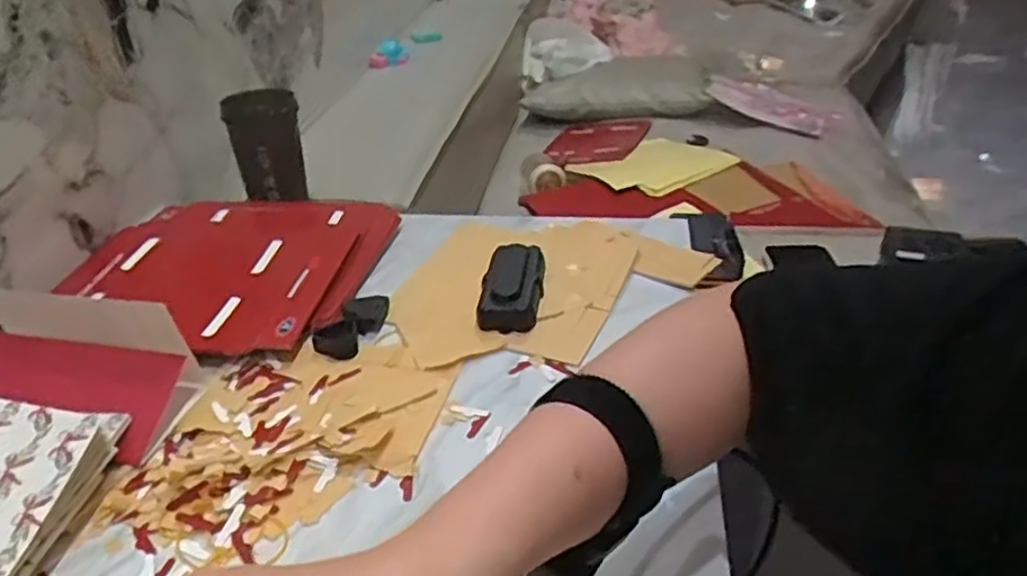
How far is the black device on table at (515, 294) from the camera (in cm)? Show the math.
Edges: (510, 243), (510, 333)
Actual span ≈ 7.9 cm
Span in pixels = 333 - 243 = 90 px
Focal length ≈ 740 px
Depth = focal length * actual span / span in pixels = 740 * 7.9 / 90 = 65.0 cm
